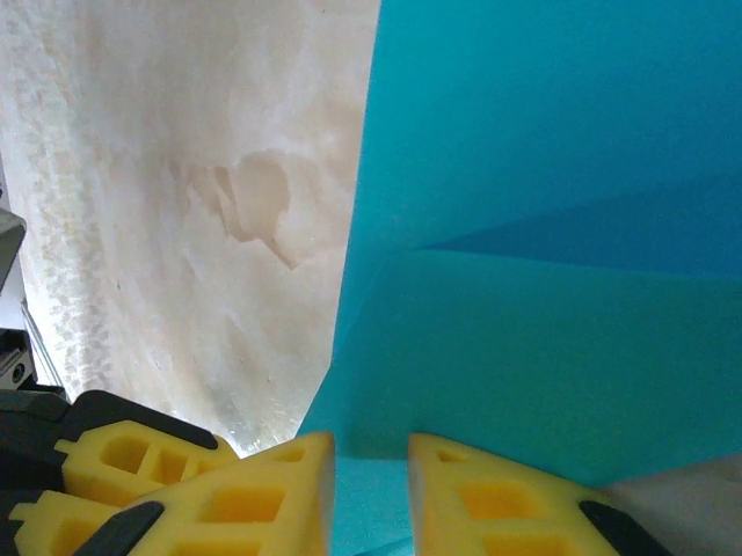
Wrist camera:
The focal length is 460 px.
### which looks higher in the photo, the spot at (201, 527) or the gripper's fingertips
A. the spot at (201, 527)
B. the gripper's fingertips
B

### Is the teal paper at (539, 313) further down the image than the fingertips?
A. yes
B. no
B

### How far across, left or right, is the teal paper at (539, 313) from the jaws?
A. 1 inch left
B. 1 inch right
B

